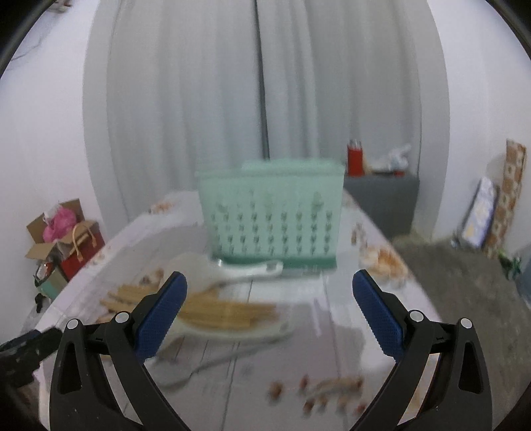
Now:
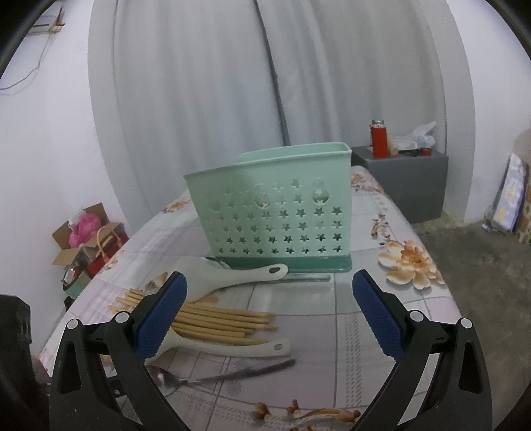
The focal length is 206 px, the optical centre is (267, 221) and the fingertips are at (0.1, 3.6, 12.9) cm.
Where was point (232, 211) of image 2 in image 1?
[236, 213]
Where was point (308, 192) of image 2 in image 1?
[306, 201]
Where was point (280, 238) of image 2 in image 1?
[278, 239]
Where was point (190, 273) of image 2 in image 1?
[190, 270]
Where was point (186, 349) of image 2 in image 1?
[192, 338]
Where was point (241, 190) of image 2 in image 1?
[249, 194]
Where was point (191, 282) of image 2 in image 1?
[192, 280]
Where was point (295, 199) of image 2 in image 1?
[294, 206]
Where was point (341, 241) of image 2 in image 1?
[329, 243]
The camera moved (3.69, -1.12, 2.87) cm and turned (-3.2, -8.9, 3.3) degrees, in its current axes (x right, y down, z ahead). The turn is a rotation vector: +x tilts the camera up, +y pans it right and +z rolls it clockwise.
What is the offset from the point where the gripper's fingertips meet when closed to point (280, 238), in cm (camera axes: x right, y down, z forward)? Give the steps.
Same point in image 1: (278, 239)
Lens distortion: small
Without the rotation = (278, 239) rotated by (3.2, 8.9, -3.3) degrees = (311, 226)
Disparity in x = 311 - 280 = 31 px
Pixels from centre = 311 - 267 = 44 px
Depth = (focal length * move right - pixels from centre * move ahead) / disparity = (206 * 3.69 - 44 * 2.87) / 31 = (760.14 - 126.28) / 31 = 633.86 / 31 = 20.4 cm
Right of the camera = (x - centre x) * depth / focal length = (280 - 267) * 20.4 / 206 = 1.3 cm
Down from the camera = (y - centre y) * depth / focal length = (238 - 221) * 20.4 / 206 = 1.7 cm
Offset = (right, down, depth) - fingertips = (1.3, 1.7, 20.4) - (0.1, 3.6, 12.9) = (1.2, -1.9, 7.5) cm
Would the fingertips close on that exact spot? no
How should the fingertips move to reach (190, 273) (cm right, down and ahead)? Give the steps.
Same point in image 1: (190, 270)
Lens distortion: small
Without the rotation = (190, 270) rotated by (3.2, 8.9, -3.3) degrees = (228, 259)
Disparity in x = 228 - 190 = 38 px
Pixels from centre = 228 - 267 = -39 px
Depth = (focal length * move right - pixels from centre * move ahead) / disparity = (206 * 3.69 - (-39) * 2.87) / 38 = (760.14 - (-111.93)) / 38 = 872.07 / 38 = 22.9 cm
Right of the camera: about -9.2 cm
Down from the camera: about 6.2 cm
Offset = (right, down, depth) - fingertips = (-9.2, 6.2, 22.9) - (0.1, 3.6, 12.9) = (-9.3, 2.6, 10.0) cm
Would the fingertips close on that exact spot? no
